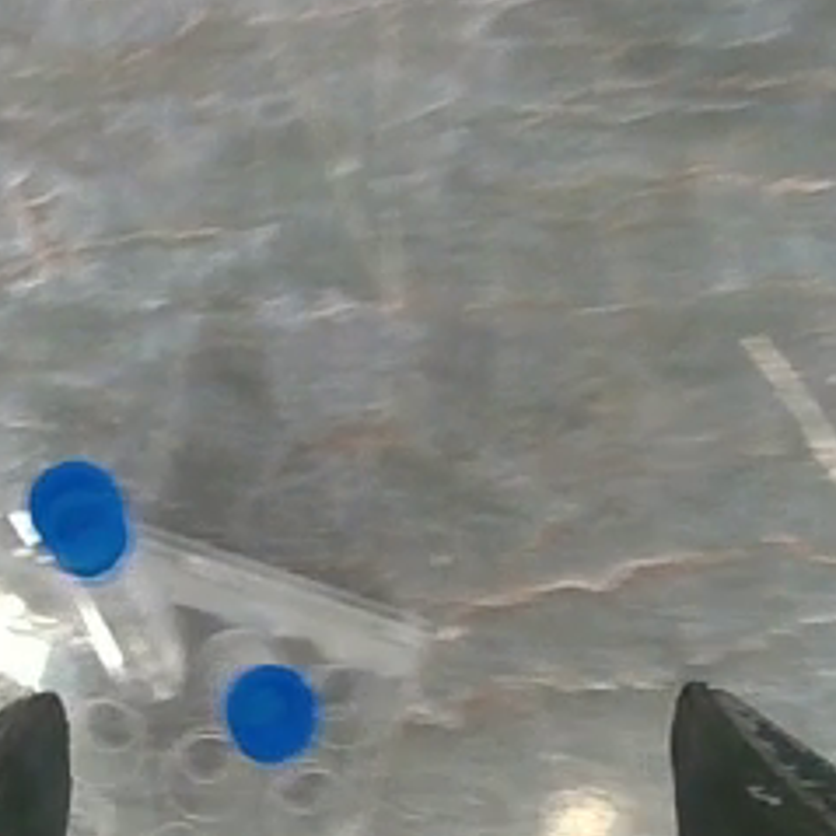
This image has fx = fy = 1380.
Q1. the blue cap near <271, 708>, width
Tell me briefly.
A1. The true width of the blue cap near <271, 708> is 1.2cm.

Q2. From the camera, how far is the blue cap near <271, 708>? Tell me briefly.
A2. The blue cap near <271, 708> sits 17.8cm from the camera.

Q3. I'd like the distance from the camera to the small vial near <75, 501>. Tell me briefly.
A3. The depth at the small vial near <75, 501> is 17.4cm.

